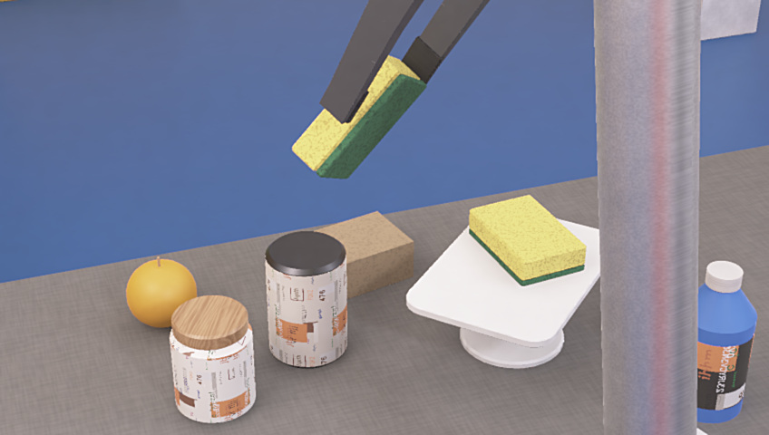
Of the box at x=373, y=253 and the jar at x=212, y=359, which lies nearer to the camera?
the jar
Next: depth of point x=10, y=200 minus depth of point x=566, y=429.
1.59 metres
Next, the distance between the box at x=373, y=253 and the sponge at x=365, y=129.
0.41 metres
